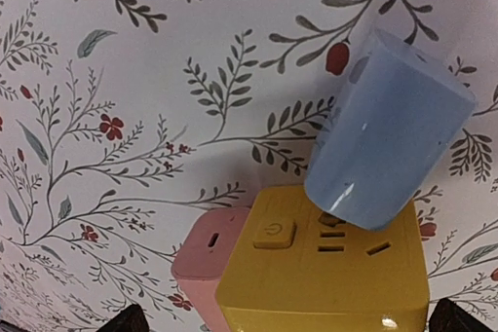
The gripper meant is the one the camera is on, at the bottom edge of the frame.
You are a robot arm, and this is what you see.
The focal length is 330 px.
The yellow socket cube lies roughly 2.1 cm from the fingertips.
